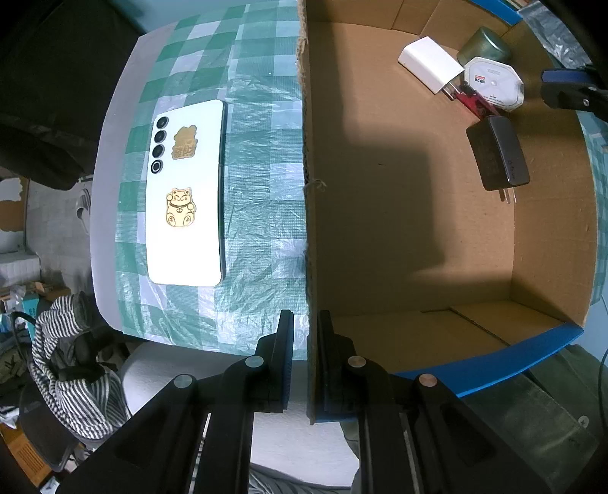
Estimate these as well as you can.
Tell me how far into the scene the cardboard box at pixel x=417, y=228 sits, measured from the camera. 6.7 in
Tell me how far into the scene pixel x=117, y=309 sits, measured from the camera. 7.3 in
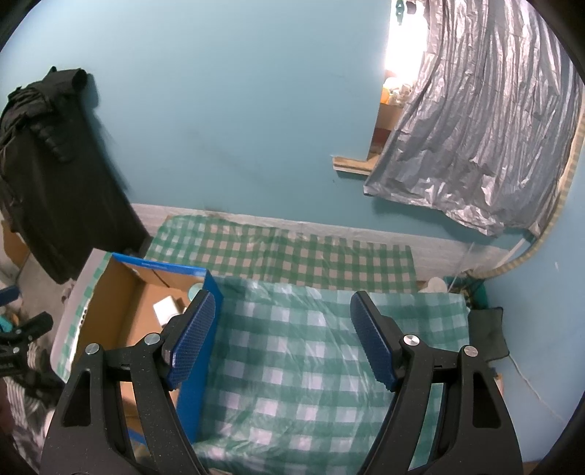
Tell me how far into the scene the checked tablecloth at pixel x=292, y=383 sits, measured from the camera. 12.8 in
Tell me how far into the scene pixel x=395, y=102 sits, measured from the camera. 21.9 in
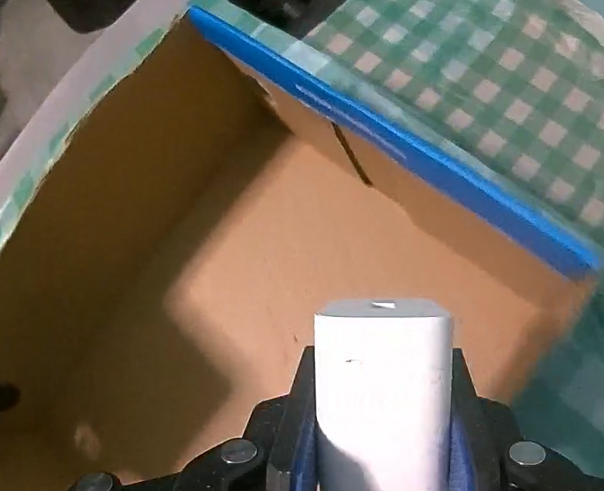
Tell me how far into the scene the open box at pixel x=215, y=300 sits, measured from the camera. 11.6 in
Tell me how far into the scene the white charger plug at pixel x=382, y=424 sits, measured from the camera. 3.4 in
